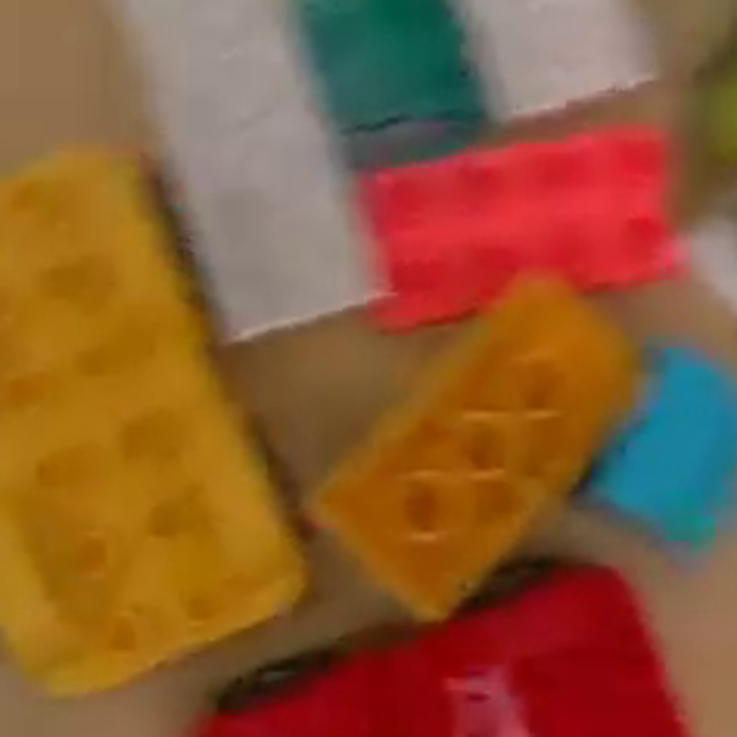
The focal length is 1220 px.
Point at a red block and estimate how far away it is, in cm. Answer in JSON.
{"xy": [576, 206], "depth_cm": 24.3}
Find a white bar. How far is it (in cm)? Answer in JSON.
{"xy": [253, 153], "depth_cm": 23.5}
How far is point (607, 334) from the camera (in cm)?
23.7
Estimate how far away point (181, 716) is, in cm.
24.8
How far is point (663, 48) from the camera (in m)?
0.262
